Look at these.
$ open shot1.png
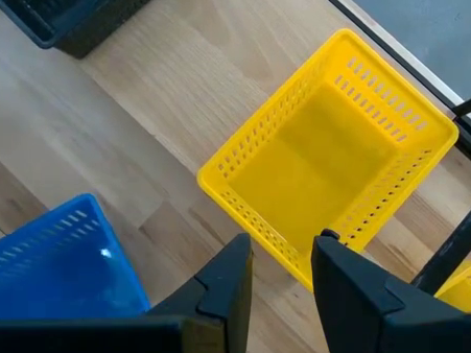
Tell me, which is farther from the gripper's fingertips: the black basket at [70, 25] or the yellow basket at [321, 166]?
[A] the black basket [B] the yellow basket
A
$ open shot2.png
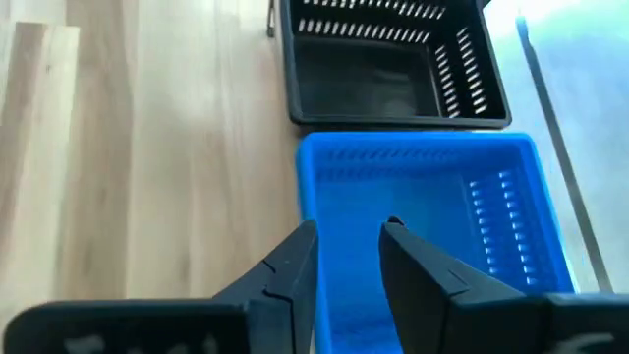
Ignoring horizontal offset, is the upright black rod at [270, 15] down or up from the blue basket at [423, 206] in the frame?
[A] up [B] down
A
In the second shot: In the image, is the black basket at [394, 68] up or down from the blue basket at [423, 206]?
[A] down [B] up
B
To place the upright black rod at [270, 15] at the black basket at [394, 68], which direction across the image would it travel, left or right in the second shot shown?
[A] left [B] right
B
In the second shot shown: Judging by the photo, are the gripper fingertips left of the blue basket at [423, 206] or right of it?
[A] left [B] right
A
